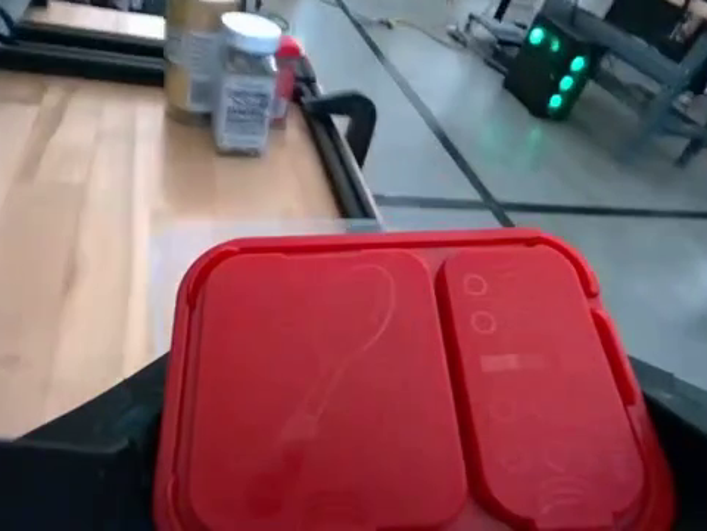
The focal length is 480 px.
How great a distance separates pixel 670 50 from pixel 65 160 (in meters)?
3.339

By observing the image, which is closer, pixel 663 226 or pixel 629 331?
pixel 629 331

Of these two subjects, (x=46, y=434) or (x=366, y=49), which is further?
(x=366, y=49)

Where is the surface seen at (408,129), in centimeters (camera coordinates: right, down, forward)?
(27.3, -67.9, 242.6)

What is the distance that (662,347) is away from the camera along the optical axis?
1729 mm

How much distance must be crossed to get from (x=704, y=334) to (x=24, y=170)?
2.205 m

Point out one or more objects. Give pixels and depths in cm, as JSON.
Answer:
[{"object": "red block", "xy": [388, 382], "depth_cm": 6.3}]

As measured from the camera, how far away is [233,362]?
6.3 centimetres

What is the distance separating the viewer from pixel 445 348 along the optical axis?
0.069m

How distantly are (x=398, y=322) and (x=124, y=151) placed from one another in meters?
0.385

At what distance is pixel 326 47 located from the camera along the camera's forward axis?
2951mm

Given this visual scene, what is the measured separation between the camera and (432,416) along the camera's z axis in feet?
0.203

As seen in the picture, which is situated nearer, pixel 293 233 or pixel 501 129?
pixel 293 233

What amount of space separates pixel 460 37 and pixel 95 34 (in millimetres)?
3719

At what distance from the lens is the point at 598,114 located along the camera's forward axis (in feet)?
10.842

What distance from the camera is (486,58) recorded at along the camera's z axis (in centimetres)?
355.9

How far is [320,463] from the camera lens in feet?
0.191

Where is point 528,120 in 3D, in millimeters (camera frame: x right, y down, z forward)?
(1047, -873, 2951)
